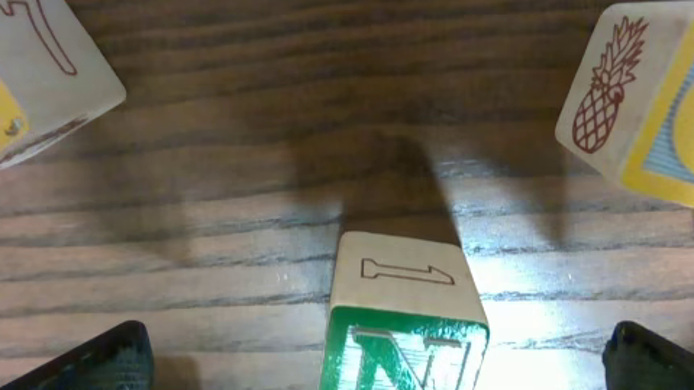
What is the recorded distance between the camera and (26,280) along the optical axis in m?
0.123

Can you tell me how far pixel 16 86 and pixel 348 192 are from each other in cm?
6.4

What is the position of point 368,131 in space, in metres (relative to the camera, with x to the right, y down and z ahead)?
(0.005, -0.014, 0.103)

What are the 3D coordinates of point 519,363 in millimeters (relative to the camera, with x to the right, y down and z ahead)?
(46, 44, 122)

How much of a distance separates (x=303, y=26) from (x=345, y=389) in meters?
0.072

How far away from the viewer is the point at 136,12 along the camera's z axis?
0.320ft

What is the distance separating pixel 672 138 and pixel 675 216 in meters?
0.047

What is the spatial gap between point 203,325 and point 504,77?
9.5 centimetres

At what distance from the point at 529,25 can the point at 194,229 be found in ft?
0.287

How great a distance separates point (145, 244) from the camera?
117 mm

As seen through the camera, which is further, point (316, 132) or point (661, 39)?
point (316, 132)

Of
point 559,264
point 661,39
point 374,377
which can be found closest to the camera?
point 661,39

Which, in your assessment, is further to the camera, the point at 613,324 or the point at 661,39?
the point at 613,324

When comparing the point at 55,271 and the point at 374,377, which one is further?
the point at 55,271

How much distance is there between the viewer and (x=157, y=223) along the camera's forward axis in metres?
0.115

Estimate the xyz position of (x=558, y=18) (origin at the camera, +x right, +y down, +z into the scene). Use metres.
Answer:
(0.043, -0.036, 0.092)

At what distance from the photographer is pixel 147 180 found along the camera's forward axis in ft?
0.363

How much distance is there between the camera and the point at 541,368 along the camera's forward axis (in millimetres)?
123

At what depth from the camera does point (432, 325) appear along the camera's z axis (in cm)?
8.4

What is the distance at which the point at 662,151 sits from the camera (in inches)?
2.76

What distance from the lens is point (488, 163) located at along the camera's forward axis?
10.4 cm

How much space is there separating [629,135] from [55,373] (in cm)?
9.7

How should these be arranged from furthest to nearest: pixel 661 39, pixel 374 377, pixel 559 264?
pixel 559 264, pixel 374 377, pixel 661 39
